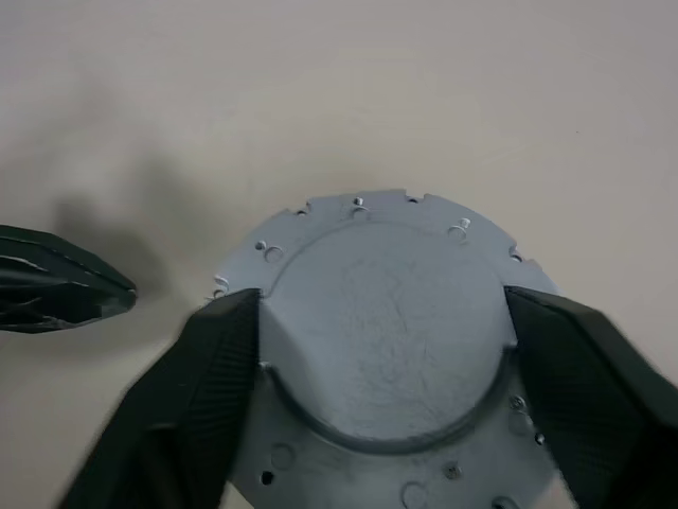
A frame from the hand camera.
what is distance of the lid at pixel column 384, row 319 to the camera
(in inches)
3.6
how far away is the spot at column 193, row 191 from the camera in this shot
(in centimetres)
19.6
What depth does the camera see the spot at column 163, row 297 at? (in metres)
0.161
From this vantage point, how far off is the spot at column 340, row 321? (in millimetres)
93
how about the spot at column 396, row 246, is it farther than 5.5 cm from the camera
Yes
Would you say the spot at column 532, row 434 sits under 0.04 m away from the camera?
No
